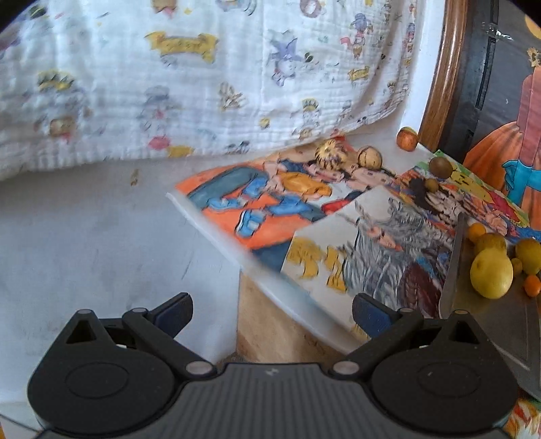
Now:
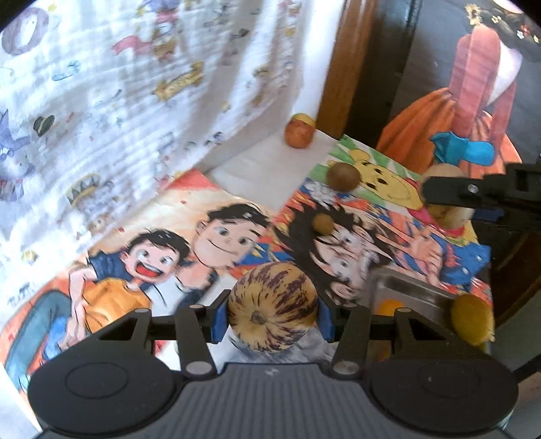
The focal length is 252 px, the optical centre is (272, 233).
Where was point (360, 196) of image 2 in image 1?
[452, 183]
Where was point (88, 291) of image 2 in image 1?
[281, 173]
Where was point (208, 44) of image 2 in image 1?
[372, 57]
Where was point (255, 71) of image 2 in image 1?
[388, 83]
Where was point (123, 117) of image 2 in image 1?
[335, 78]
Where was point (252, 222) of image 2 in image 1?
[386, 174]
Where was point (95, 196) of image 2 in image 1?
[312, 114]
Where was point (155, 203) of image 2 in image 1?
hidden
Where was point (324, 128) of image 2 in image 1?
[423, 142]
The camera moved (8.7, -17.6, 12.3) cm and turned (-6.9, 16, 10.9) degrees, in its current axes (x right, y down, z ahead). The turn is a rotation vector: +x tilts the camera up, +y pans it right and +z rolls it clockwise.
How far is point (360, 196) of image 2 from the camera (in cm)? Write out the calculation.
Match in image 1: (452, 183)
Lens distortion: too large to triangulate
Depth ≈ 41.7 cm
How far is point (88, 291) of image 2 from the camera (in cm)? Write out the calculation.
Match in image 1: (281, 173)
Lens distortion: too large to triangulate
Depth ≈ 20.0 cm
